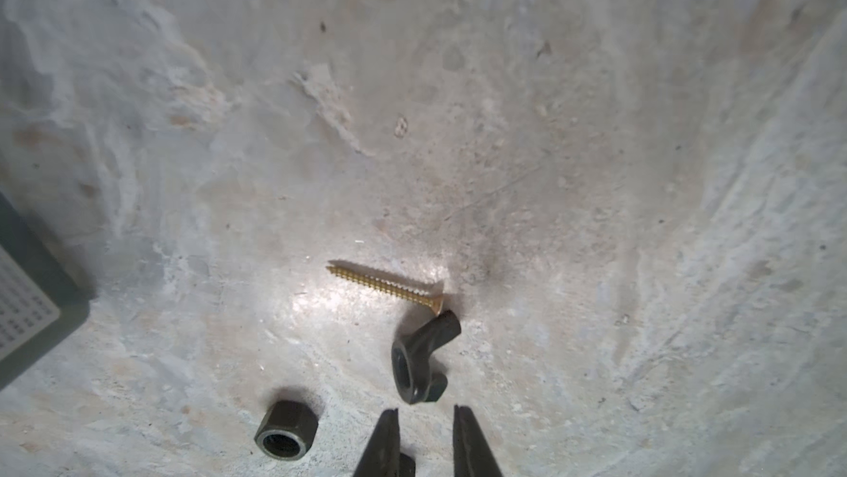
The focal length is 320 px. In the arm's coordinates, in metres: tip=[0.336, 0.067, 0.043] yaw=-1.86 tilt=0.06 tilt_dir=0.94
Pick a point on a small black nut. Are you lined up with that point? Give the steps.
Small black nut: at (286, 431)
Spot straight below the gripper: (424, 393)
Gap right in the picture ≈ -0.054 m
Gap up in the picture ≈ -0.031 m
Picture right, in the arm's axes = (cos(yaw), sin(yaw)) = (cos(-1.86), sin(-1.86)) = (-0.285, -0.958)
Picture up, in the arm's axes = (-sin(yaw), cos(yaw)) = (0.958, -0.285)
Move = gap right × picture right + gap up × picture up = -0.054 × (-0.285, -0.958) + (-0.031) × (0.958, -0.285) = (-0.014, 0.061) m
Target = tip + move = (0.336, 0.067) + (-0.014, 0.061) = (0.322, 0.128) m
Length of the move = √((-0.014)² + 0.061²) = 0.063 m
Lined up (within 0.02 m)? 0.063 ≥ 0.02, so no
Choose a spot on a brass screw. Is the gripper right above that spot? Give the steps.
Brass screw: at (430, 301)
Spot straight below the gripper: (424, 393)
Gap right in the picture ≈ 0.001 m
Gap up in the picture ≈ 0.024 m
Picture right, in the arm's axes = (cos(yaw), sin(yaw)) = (cos(-1.86), sin(-1.86)) = (-0.285, -0.958)
Picture up, in the arm's axes = (-sin(yaw), cos(yaw)) = (0.958, -0.285)
Move = gap right × picture right + gap up × picture up = 0.001 × (-0.285, -0.958) + 0.024 × (0.958, -0.285) = (0.023, -0.008) m
Target = tip + move = (0.336, 0.067) + (0.023, -0.008) = (0.359, 0.059) m
Length of the move = √(0.023² + (-0.008)²) = 0.024 m
Lined up (within 0.02 m)? 0.024 ≥ 0.02, so no
